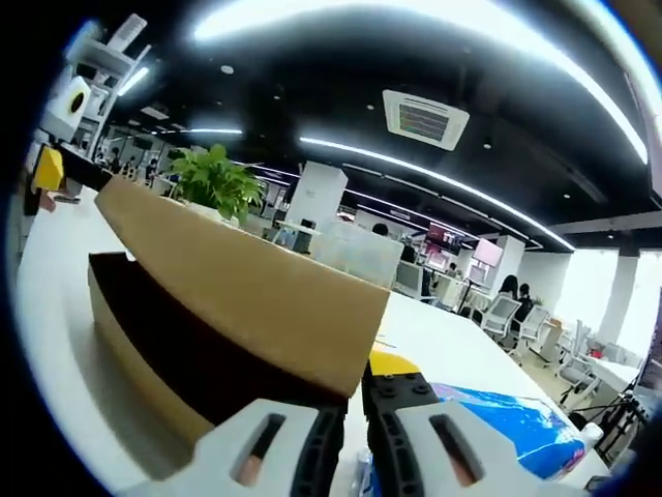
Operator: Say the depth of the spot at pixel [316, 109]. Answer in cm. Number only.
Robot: 280
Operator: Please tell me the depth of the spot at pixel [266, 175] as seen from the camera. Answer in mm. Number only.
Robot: 5065
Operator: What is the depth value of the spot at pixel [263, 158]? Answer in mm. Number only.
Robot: 4898
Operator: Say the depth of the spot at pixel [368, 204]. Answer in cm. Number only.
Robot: 514
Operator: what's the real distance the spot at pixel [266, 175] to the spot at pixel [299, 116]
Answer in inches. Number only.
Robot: 93
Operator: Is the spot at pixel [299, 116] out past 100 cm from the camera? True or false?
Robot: True
